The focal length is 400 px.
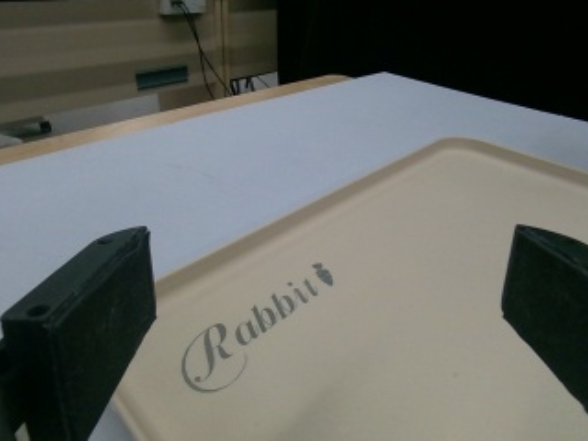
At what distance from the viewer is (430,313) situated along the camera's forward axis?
0.690 feet

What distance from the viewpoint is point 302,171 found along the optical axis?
34.7 cm

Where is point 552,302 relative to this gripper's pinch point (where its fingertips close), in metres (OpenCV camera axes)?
(0.045, 0.009, -0.033)

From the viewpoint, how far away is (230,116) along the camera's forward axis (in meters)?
0.454

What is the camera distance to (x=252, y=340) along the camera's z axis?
189 millimetres

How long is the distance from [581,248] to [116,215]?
26.6 cm

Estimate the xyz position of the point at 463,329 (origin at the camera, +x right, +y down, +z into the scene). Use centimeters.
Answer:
(8.5, 5.5, 20.2)

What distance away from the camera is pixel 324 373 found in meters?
0.176

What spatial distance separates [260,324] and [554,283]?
0.142 m

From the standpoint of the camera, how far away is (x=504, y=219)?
29.2 cm

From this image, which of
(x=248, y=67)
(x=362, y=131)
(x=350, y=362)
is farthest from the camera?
(x=248, y=67)

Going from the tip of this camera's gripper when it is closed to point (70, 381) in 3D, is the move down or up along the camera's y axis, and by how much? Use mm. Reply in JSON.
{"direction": "down", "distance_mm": 18}

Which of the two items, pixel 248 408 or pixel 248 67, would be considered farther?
pixel 248 67

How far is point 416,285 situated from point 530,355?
63 mm

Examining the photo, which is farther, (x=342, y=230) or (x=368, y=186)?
(x=368, y=186)

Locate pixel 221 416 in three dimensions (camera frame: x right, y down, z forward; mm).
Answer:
(-29, 78, 157)

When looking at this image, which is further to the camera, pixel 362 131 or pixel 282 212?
pixel 362 131

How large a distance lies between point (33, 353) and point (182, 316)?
14.4 cm

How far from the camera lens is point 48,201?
28.7 centimetres

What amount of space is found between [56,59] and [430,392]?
4.542 ft

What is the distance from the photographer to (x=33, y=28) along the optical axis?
1.101 metres

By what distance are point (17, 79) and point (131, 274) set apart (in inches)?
53.92

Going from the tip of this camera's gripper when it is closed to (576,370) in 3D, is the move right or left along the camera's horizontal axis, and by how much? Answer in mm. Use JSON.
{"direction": "right", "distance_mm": 46}

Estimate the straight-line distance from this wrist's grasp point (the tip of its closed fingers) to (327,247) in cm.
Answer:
14.1

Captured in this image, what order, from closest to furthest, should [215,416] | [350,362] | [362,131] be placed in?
[215,416], [350,362], [362,131]

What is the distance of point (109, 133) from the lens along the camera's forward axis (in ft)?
1.488

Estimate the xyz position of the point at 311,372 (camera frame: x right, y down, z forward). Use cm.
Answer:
(0.8, 6.7, 17.6)
